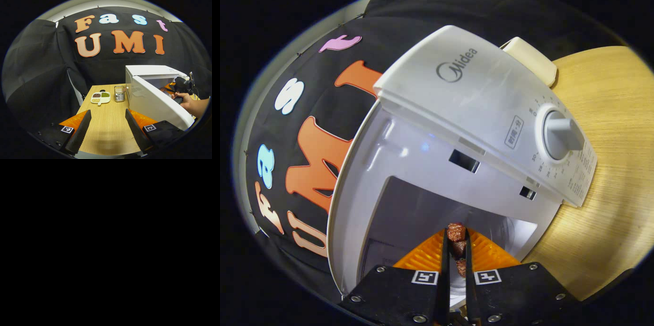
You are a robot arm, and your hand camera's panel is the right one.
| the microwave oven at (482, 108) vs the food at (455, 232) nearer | the microwave oven |
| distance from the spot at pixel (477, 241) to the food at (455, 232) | 2 cm |
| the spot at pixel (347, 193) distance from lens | 9 cm |
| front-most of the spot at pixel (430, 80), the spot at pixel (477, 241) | the spot at pixel (430, 80) |
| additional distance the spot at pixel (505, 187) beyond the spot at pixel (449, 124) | 5 cm |
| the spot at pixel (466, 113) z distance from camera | 7 cm |
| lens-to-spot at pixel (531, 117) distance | 8 cm |
